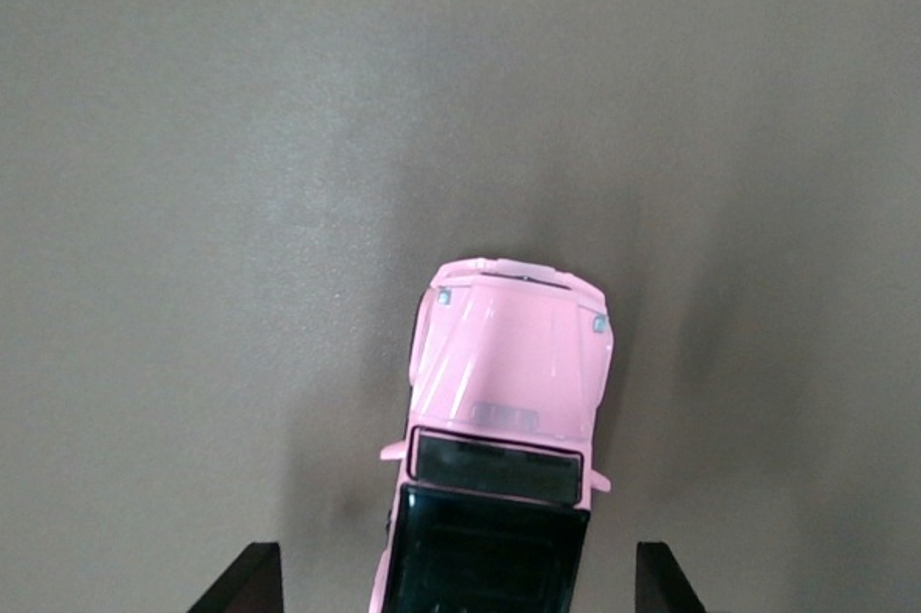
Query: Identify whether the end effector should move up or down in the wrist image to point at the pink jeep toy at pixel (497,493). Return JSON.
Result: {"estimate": "up"}
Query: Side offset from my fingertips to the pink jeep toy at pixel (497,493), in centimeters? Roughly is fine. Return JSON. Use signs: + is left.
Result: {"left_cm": -1}
